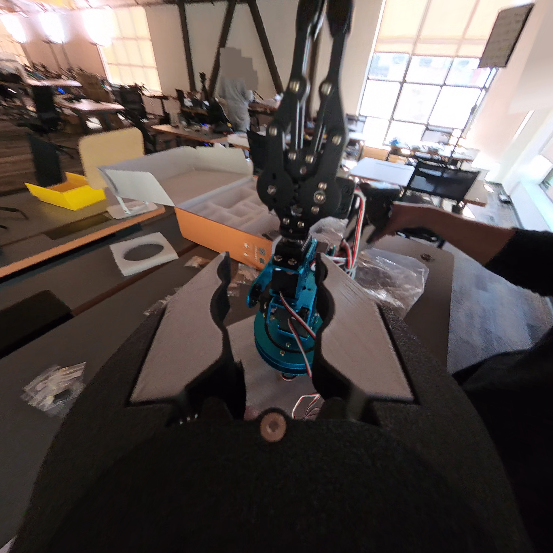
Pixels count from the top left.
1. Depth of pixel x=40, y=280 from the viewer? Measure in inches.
19.0
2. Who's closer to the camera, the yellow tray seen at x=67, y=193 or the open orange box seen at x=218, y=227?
open orange box
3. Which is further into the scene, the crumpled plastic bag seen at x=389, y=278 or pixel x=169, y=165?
pixel x=169, y=165
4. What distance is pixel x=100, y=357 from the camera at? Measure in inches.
14.3
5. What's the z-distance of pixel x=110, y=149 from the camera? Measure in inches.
41.6
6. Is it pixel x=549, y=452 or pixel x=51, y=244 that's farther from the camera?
pixel x=51, y=244
